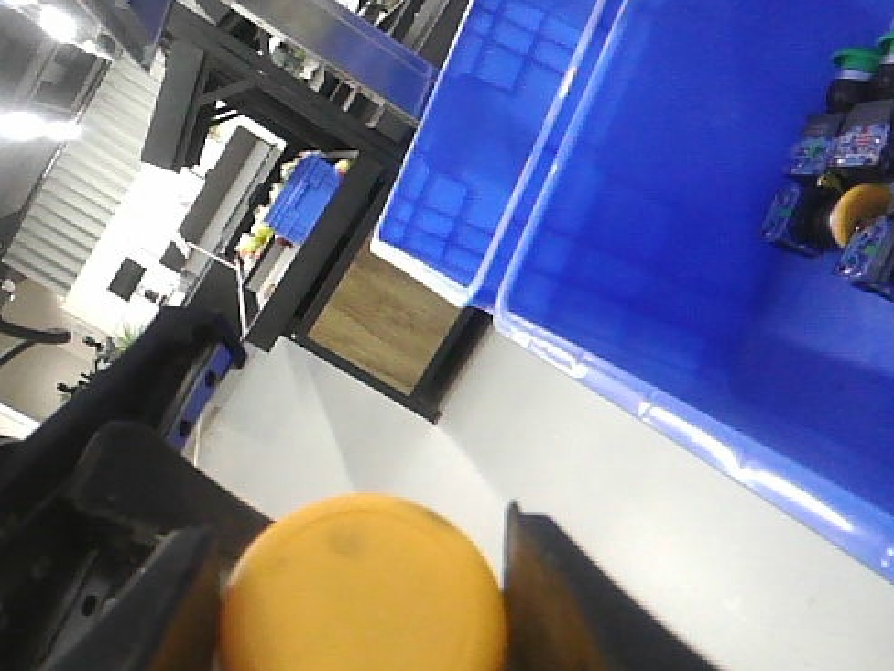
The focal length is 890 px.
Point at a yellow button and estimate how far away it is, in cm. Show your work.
Position in the image: (363, 635)
Edge pixels: (223, 626), (504, 652)
Span in pixels = sqrt((504 - 223)^2 + (652 - 626)^2) = 282 px
Real span: about 3.3 cm
Distance from the camera = focal length * real span / span in pixels = 890 * 3.3 / 282 = 10.4 cm
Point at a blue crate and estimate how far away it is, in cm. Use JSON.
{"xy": [645, 283], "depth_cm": 57.0}
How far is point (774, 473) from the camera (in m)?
0.29
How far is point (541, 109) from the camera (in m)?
0.98
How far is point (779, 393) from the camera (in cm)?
53.3
